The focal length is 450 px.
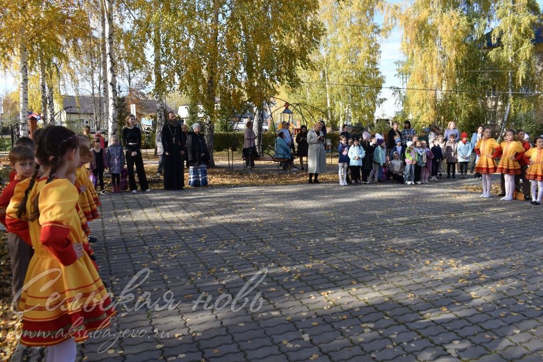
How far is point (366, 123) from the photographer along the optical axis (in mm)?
40000

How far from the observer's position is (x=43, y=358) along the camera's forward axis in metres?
3.57

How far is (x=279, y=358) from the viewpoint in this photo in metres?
3.53

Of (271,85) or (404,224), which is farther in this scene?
(271,85)

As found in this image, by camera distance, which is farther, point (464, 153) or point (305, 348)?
point (464, 153)

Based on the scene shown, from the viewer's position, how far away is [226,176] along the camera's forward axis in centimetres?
1691

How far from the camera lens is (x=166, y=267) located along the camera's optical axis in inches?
227

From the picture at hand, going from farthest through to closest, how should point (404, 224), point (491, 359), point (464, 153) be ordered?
point (464, 153)
point (404, 224)
point (491, 359)

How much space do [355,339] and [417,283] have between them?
169 cm

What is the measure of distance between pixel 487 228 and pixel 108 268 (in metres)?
6.42

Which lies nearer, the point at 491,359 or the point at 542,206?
the point at 491,359

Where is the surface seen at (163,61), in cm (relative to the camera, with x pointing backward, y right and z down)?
(-1556, -373, -414)

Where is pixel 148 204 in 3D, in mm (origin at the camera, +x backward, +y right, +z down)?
(-10695, -2924, 558)

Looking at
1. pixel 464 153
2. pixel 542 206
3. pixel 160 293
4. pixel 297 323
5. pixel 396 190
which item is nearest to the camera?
pixel 297 323

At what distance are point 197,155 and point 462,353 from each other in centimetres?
1118

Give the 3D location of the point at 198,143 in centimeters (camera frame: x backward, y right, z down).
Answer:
(-1379, -223, -115)

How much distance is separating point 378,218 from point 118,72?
1102 inches

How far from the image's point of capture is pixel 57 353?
291cm

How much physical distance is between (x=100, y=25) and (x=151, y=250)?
674 inches

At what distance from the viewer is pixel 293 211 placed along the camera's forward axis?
968cm

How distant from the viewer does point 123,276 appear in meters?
5.44

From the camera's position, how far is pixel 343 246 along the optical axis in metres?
6.81

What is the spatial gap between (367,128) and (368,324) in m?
36.8
